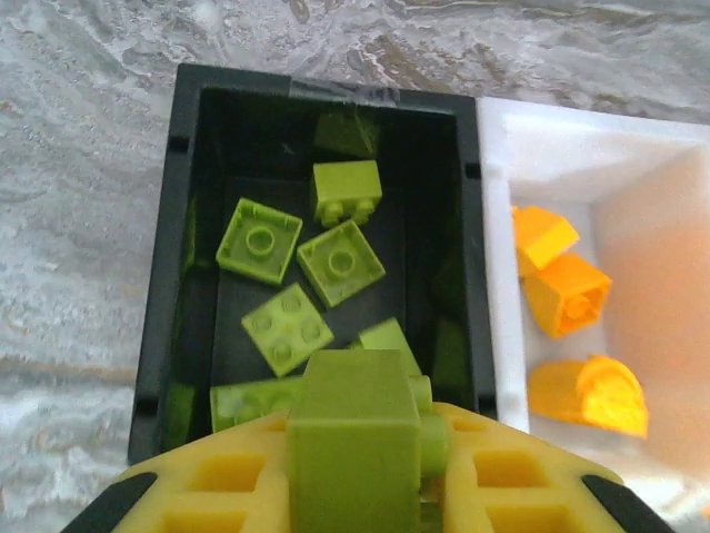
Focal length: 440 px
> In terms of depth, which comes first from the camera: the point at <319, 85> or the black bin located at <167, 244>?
the black bin located at <167, 244>
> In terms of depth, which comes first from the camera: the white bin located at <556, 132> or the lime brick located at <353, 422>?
the lime brick
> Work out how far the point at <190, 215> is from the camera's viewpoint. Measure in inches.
6.1 in
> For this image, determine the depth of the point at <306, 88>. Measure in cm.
16.9 cm
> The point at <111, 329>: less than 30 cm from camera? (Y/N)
Y
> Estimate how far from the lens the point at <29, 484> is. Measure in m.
0.191 m
